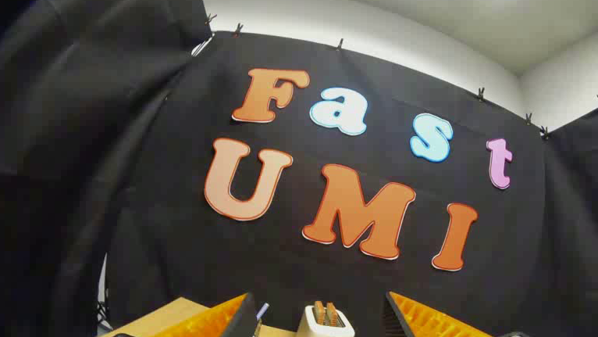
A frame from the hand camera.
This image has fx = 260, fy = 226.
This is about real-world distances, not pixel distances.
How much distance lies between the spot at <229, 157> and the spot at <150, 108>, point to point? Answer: 44.8 cm
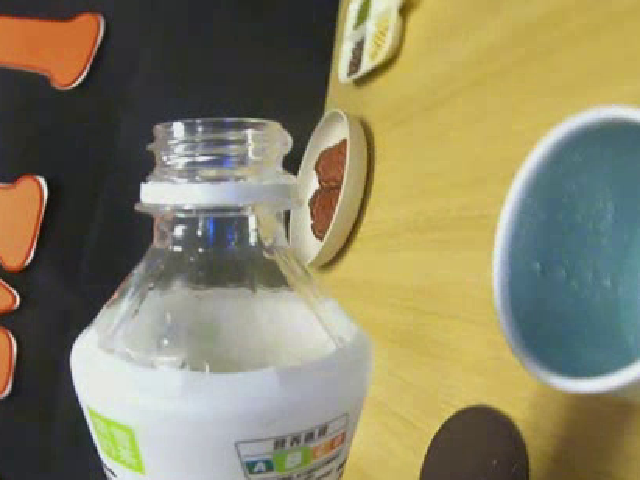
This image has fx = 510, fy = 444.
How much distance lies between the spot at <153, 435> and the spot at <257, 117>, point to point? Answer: 65.9 cm
